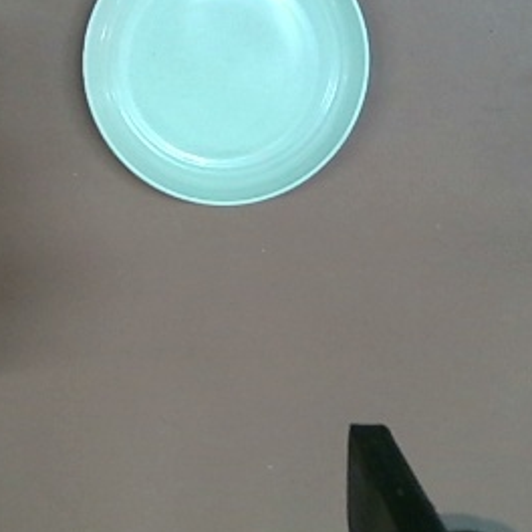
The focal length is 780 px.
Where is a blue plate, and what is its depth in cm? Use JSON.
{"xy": [226, 39], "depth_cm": 55.6}
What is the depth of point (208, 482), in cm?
62.6
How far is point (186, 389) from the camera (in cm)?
61.1
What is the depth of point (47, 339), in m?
0.60
